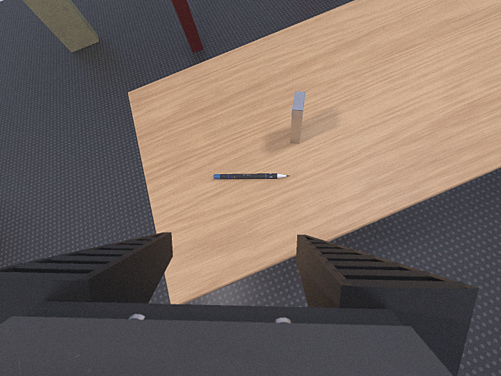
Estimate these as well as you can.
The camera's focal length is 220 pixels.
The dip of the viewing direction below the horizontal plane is 66°.
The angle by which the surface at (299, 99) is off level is 0°.
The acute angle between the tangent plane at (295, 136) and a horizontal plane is 90°.
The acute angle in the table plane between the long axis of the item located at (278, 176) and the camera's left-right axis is 3°.
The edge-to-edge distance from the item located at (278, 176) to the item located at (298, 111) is 7.0 cm.
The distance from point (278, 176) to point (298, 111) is 11.3 cm.
